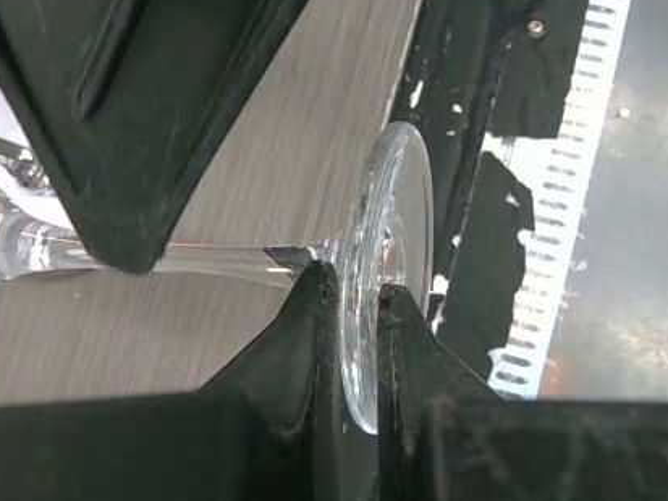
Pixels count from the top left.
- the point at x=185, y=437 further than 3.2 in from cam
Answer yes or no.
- no
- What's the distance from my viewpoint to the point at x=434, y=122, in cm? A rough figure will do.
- The point at x=434, y=122 sits about 45 cm away.
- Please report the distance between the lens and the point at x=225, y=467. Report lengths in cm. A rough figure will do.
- That's 4 cm.
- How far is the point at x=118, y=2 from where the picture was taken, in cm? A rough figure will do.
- Roughly 12 cm from the viewpoint.
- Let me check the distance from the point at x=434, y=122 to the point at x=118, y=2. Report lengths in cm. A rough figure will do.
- 35 cm
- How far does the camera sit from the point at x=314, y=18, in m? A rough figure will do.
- About 0.48 m from the camera.
